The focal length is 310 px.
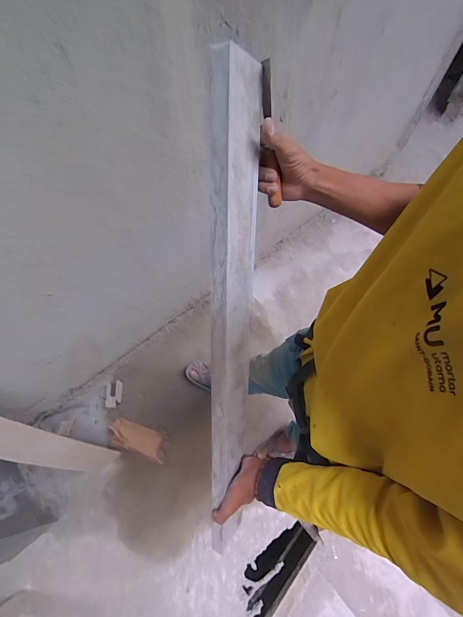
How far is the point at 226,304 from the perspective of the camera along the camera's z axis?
397 millimetres

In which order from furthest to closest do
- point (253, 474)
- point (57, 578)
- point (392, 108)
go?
point (392, 108)
point (57, 578)
point (253, 474)

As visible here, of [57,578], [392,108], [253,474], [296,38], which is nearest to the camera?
[253,474]

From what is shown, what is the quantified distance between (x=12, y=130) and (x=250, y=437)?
1218 mm

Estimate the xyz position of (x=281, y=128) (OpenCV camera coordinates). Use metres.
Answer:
(0.167, -0.608, 1.028)

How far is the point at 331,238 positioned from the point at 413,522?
5.343ft

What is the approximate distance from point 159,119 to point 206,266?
622 mm

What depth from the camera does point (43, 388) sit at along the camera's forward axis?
41.66 inches

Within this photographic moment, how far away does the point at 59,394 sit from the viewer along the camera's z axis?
1.154 m

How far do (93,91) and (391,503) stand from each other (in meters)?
0.761

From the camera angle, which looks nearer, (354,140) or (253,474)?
(253,474)

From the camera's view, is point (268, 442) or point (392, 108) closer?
point (268, 442)

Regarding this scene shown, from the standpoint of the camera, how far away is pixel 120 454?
4.017 ft

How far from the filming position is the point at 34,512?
0.899 meters

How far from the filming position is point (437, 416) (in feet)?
0.836

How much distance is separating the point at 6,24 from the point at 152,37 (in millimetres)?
246

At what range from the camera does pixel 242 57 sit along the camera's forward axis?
13.06 inches

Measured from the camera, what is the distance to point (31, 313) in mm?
799

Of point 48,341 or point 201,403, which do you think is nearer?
point 48,341

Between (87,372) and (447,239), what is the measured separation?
1.228 metres

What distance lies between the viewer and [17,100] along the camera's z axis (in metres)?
0.481

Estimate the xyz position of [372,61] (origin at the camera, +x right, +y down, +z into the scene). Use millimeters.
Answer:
(532, -931, 1147)

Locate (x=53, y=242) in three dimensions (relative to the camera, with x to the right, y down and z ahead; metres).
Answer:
(-0.406, -0.150, 0.694)
